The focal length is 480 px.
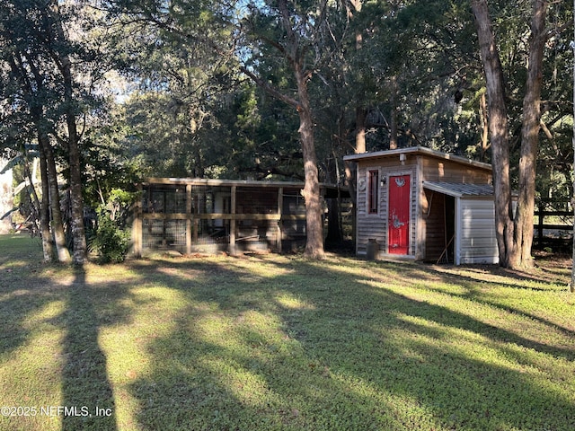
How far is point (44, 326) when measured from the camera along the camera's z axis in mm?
5633

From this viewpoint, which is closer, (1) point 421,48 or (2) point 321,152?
(1) point 421,48

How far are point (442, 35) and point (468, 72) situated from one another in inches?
57.5

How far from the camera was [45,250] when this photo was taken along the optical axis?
11289 mm

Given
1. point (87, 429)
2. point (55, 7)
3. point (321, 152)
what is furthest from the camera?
point (321, 152)

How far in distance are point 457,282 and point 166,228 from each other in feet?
25.3

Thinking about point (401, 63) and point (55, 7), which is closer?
point (55, 7)

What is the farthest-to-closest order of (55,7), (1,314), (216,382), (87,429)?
(55,7), (1,314), (216,382), (87,429)

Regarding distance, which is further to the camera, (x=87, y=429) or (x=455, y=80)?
(x=455, y=80)

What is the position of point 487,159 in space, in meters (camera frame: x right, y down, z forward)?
(7.22, -2.03, 17.16)

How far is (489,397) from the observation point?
3598mm

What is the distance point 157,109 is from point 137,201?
11.4 m

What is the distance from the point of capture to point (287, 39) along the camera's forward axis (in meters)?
13.0

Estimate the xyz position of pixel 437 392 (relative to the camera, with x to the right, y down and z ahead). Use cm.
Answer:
(116, 137, 367)

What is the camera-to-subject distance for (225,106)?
18.2 metres

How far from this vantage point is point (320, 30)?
553 inches

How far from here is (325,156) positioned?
2067 cm

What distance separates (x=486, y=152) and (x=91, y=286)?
47.9ft

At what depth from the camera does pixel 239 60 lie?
1353cm

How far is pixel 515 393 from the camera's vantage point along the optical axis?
144 inches

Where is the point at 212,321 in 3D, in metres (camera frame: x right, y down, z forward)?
(-0.93, 1.31, 5.89)

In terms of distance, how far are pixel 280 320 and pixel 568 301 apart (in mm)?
4335

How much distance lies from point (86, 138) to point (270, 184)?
523 centimetres
